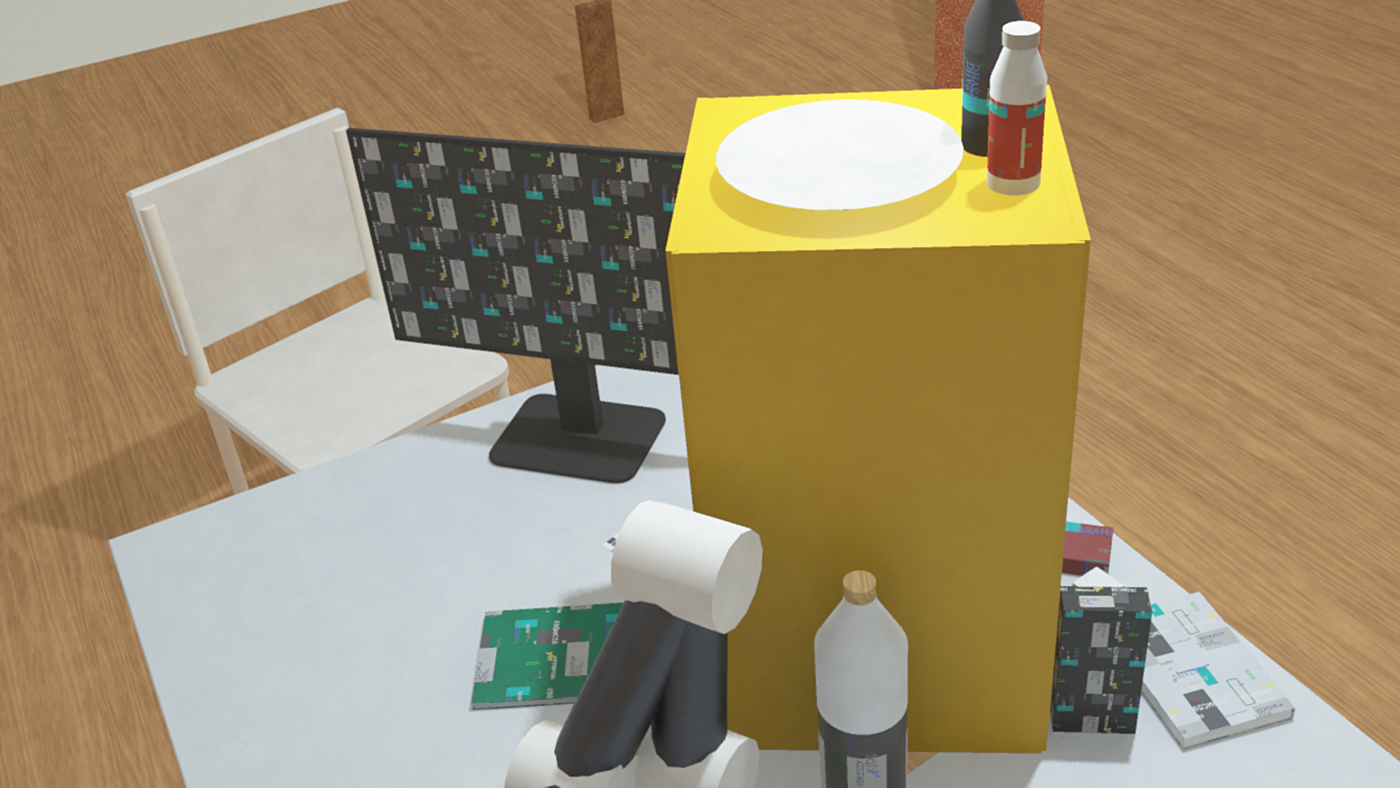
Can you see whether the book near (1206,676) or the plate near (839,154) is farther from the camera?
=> book
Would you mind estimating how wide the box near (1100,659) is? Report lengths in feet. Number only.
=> 0.3
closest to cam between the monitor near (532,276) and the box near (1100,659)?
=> box
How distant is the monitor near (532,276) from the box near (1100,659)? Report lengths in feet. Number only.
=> 2.9
